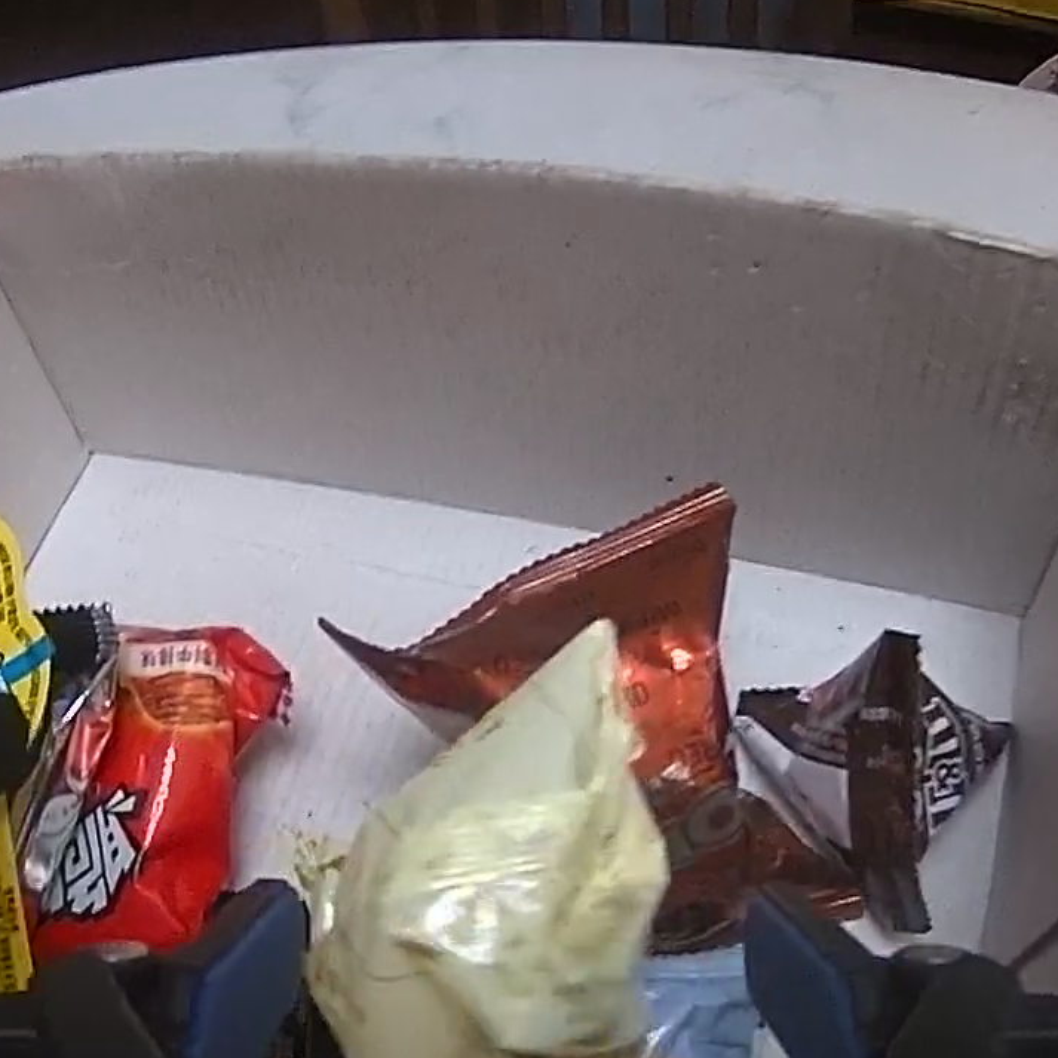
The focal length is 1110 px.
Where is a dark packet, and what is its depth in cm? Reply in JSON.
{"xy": [868, 751], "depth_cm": 20.9}
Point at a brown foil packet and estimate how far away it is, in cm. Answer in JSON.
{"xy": [646, 577], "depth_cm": 21.1}
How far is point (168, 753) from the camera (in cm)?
22.8
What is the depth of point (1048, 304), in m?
0.183
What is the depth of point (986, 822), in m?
0.237
